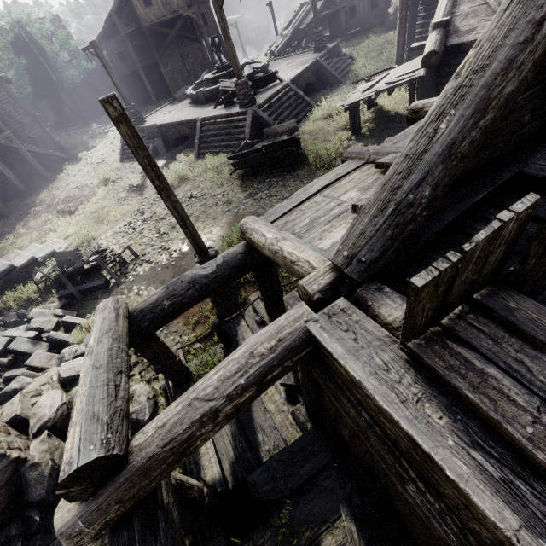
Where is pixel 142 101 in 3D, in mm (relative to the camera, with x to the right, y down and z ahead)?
(-16669, -21773, 34750)

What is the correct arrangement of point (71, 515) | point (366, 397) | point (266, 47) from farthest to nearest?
point (266, 47), point (71, 515), point (366, 397)

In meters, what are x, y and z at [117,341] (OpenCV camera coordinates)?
(-1.68, 0.74, 2.94)

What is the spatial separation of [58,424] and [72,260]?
24.9 feet

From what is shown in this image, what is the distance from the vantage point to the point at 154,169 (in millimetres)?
5316

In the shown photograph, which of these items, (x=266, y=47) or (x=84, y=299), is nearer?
(x=84, y=299)

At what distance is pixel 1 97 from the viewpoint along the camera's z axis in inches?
857

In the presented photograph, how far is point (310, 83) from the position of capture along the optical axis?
17734 millimetres

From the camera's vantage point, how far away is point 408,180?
6.40ft

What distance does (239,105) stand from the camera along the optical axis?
47.8 ft

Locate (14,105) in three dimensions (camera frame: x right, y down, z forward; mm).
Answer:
(-21402, -13903, 22641)

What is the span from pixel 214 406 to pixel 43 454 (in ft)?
15.4

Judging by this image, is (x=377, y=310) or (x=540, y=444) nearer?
(x=540, y=444)

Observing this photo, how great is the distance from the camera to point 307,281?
2.32m

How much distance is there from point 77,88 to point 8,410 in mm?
48293

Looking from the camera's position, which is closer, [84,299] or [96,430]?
[96,430]

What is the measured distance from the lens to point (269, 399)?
16.4ft

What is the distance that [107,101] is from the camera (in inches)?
176

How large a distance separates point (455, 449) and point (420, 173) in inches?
66.0

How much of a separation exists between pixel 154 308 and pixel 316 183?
314 cm

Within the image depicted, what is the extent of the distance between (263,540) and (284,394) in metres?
1.94

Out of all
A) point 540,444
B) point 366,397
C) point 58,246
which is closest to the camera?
point 540,444

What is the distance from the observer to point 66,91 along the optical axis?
107ft
